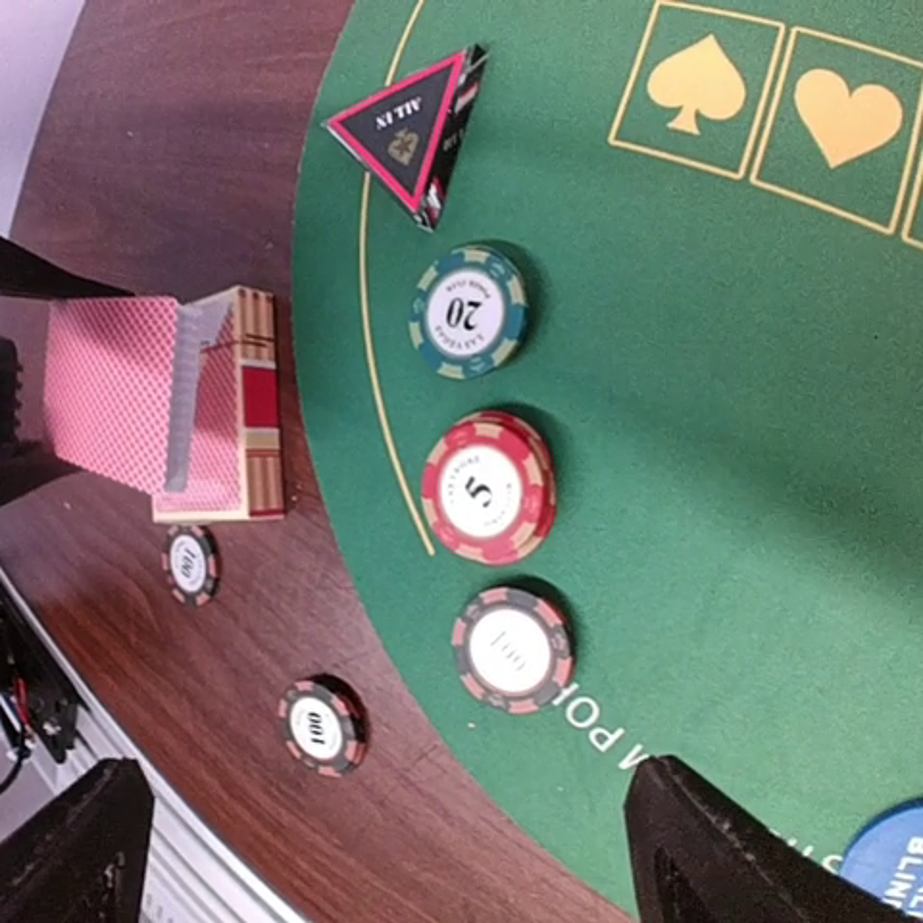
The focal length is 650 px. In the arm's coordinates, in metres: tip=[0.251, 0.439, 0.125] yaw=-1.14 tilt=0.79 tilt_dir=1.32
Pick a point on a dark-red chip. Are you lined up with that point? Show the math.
Dark-red chip: at (514, 648)
Going straight down, the gripper lands at: (614, 654)
Gap right in the image ≈ -0.029 m
Gap up in the image ≈ 0.001 m
Image right, in the arm's axes = (cos(yaw), sin(yaw)) = (cos(-1.14), sin(-1.14)) = (0.418, -0.909)
Image up, in the arm's axes = (-sin(yaw), cos(yaw)) = (0.909, 0.418)
Move = gap right × image right + gap up × image up = -0.029 × (0.418, -0.909) + 0.001 × (0.909, 0.418) = (-0.011, 0.027) m
New position = tip + move = (0.251, 0.439) + (-0.011, 0.027) = (0.240, 0.466) m
Distance to move = √((-0.011)² + 0.027²) = 0.029 m
Lined up (within 0.02 m)? 0.029 ≥ 0.02, so no
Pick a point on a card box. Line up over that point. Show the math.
Card box: at (239, 406)
Going straight down, the gripper lands at: (614, 654)
Gap right in the image ≈ -0.133 m
Gap up in the image ≈ 0.083 m
Image right, in the arm's axes = (cos(yaw), sin(yaw)) = (cos(-1.14), sin(-1.14)) = (0.418, -0.909)
Image up, in the arm's axes = (-sin(yaw), cos(yaw)) = (0.909, 0.418)
Move = gap right × image right + gap up × image up = -0.133 × (0.418, -0.909) + 0.083 × (0.909, 0.418) = (0.020, 0.156) m
New position = tip + move = (0.251, 0.439) + (0.020, 0.156) = (0.271, 0.595) m
Distance to move = √(0.020² + 0.156²) = 0.157 m
Lined up to begin with (within 0.02 m)? 0.157 ≥ 0.02, so no
